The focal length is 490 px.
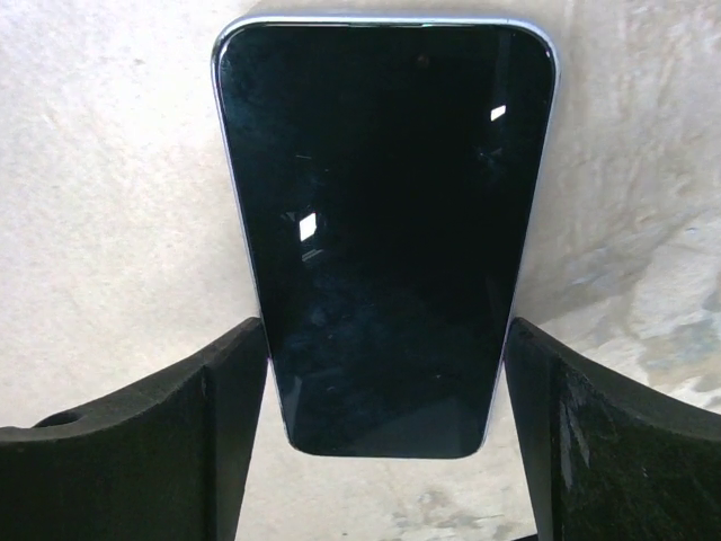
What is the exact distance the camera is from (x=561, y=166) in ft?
0.385

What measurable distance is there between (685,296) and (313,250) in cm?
10.8

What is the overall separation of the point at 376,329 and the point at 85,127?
9.0cm

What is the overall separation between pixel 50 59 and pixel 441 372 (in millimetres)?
126

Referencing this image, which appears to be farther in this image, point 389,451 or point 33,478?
point 389,451

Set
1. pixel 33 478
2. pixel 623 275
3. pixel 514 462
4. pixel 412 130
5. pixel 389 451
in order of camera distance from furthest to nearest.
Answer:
1. pixel 514 462
2. pixel 389 451
3. pixel 623 275
4. pixel 412 130
5. pixel 33 478

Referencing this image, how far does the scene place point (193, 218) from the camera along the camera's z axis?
13.5 centimetres

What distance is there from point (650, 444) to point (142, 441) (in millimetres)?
74

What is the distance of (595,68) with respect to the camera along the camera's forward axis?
0.342ft

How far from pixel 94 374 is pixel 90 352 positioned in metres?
0.011

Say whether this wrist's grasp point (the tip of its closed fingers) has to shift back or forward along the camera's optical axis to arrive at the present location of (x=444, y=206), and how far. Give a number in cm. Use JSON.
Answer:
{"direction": "back", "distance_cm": 3.0}

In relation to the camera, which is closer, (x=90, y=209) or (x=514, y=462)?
(x=90, y=209)

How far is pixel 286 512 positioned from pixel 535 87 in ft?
0.663

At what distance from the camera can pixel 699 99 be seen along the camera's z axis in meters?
0.106

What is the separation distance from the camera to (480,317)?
135mm

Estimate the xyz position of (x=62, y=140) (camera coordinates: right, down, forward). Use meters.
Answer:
(-0.073, -0.032, 0.125)

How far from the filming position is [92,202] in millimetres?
135

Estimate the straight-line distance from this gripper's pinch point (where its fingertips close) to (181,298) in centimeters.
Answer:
6.3

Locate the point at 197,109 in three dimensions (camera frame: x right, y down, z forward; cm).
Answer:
(-3.8, -3.8, 11.8)

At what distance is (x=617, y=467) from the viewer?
73mm

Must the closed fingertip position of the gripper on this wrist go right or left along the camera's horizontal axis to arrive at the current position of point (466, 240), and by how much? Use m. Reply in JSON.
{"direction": "right", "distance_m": 0.019}

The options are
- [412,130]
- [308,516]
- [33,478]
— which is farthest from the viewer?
[308,516]

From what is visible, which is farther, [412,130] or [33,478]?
[412,130]

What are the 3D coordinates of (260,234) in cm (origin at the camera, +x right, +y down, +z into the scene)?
(-2.5, -0.9, 12.7)

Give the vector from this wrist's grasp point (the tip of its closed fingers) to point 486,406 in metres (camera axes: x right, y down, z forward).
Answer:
(0.032, 0.026, 0.004)

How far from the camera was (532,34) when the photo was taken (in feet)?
0.322

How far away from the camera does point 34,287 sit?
154 mm
